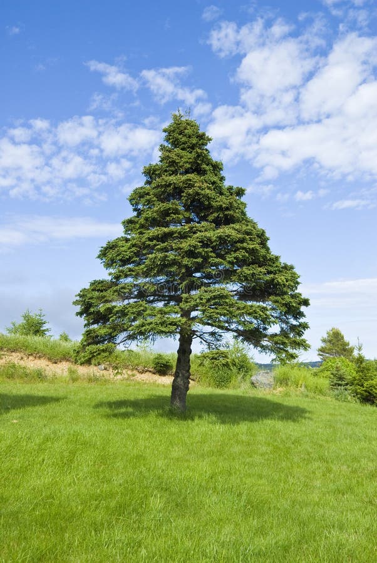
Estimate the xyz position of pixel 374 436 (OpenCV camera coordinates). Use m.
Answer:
(6.01, 5.03, 11.72)

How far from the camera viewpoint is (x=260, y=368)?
29.9 meters

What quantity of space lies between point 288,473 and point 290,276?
617 centimetres

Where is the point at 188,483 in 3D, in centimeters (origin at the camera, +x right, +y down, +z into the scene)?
(1, 353, 632)

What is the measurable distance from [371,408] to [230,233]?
48.2ft

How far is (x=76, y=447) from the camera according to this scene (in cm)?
778

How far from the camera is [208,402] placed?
1583 centimetres

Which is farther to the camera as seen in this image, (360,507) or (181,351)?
(181,351)

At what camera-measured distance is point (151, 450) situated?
8055 mm

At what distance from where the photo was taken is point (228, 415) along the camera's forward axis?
1286cm

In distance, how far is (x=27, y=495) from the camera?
5.51 m

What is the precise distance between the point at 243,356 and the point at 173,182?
18248 millimetres

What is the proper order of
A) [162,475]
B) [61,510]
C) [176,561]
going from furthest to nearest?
[162,475], [61,510], [176,561]

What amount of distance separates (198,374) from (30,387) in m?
11.6

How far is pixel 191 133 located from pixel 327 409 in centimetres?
1375

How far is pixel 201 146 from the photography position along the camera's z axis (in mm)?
13359

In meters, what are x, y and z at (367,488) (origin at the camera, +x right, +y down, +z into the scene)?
(3.41, 3.96, 6.91)

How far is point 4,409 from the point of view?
1209 cm

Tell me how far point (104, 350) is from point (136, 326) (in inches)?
80.6

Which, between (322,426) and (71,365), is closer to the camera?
(322,426)

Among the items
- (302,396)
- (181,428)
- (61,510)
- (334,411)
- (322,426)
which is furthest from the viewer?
(302,396)

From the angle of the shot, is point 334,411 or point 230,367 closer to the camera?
point 230,367

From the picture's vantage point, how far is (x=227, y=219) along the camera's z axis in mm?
12625
